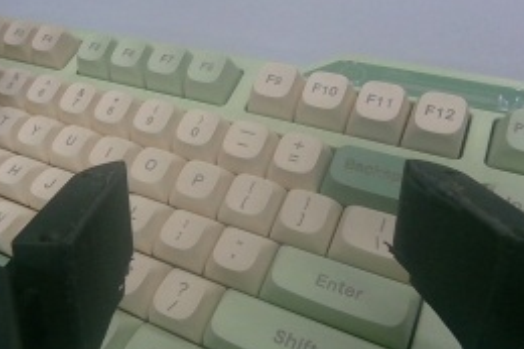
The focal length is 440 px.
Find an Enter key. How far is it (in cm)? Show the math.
Location: (337, 287)
Edge pixels: (272, 267), (411, 322)
Span in the image = √((411 - 272)² + (322 - 267)²) = 149 px
Physical span ≈ 3.9 cm
Depth = focal length · physical span / span in the image = 440 · 3.9 / 149 = 11.5 cm
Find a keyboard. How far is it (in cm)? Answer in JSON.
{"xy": [160, 73], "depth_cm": 17.3}
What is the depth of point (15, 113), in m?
0.182
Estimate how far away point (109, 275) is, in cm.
8.2
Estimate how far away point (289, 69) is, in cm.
15.8
